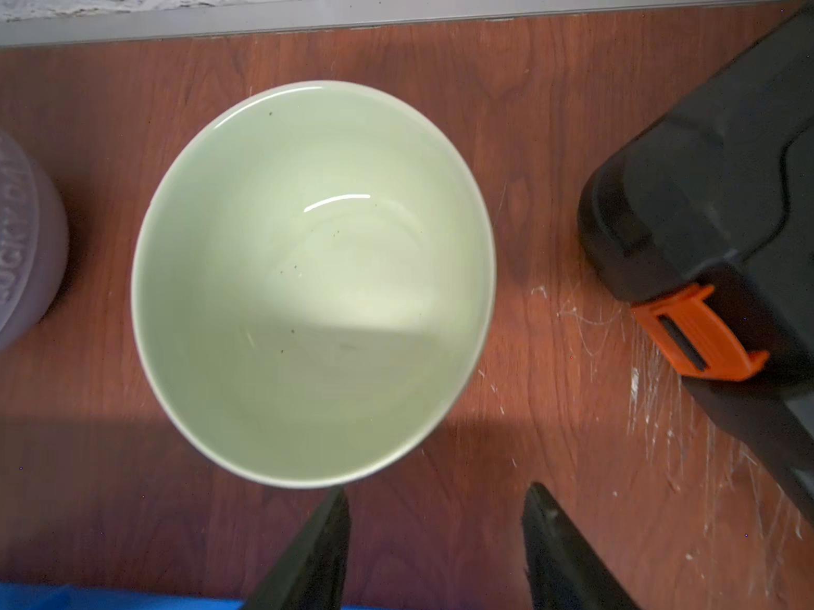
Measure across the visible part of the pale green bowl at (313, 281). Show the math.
Real size: about 15.8 cm
Edge pixels: (278, 486), (348, 83)
Size in pixels = sqrt((348 - 278)^2 + (486 - 83)^2) = 409 px
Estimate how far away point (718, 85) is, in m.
0.125
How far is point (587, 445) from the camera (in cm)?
18.6
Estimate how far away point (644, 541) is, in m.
0.178
